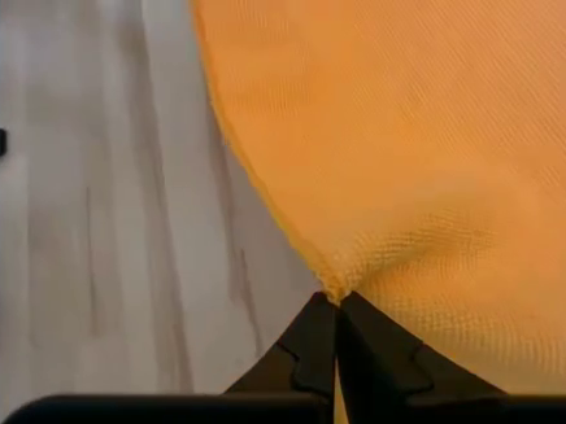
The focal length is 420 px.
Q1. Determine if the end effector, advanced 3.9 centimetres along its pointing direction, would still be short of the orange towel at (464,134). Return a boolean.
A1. True

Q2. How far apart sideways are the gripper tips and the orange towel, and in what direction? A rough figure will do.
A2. Right: 6 centimetres

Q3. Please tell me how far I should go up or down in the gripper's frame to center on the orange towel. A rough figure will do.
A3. Up: 3 centimetres

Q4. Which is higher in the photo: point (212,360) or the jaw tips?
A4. The jaw tips

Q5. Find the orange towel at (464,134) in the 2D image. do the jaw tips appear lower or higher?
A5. Lower

